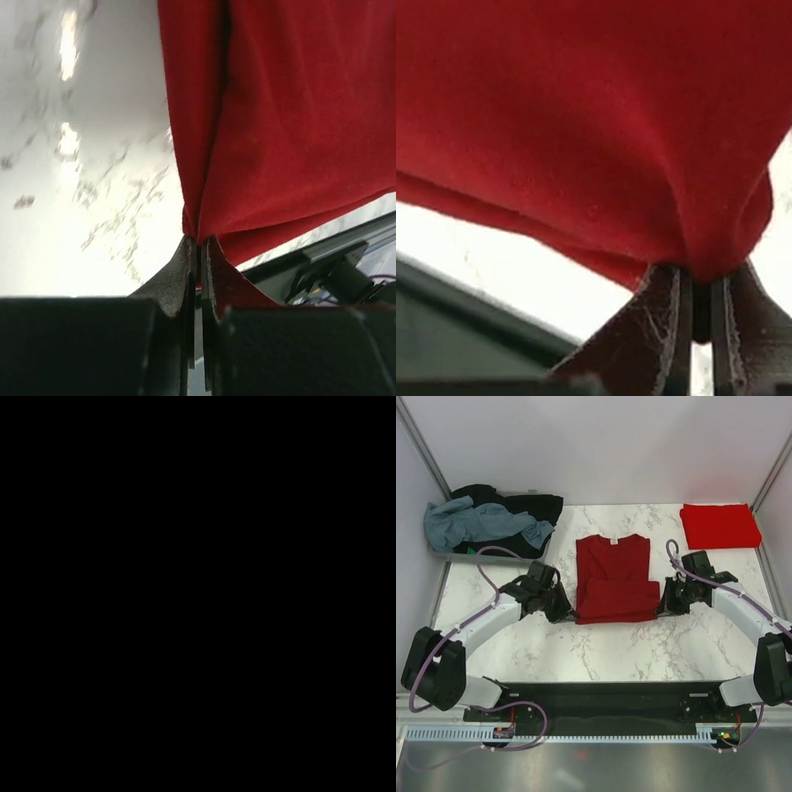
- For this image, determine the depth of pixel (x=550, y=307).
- 0.364 meters
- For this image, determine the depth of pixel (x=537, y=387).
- 0.036 meters
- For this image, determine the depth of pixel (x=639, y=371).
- 0.081 meters
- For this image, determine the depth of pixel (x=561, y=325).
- 0.367 meters
